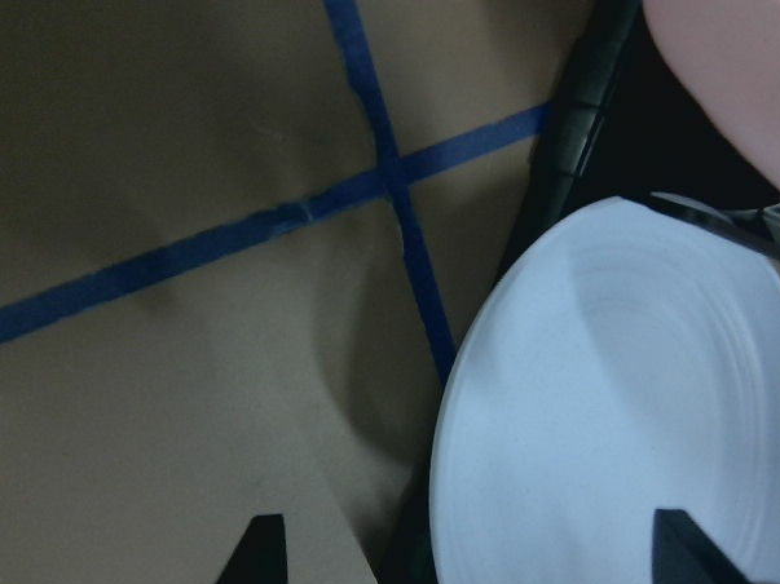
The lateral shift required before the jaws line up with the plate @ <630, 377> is 7.6 centimetres to the right.
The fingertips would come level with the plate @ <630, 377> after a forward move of 9.4 centimetres.
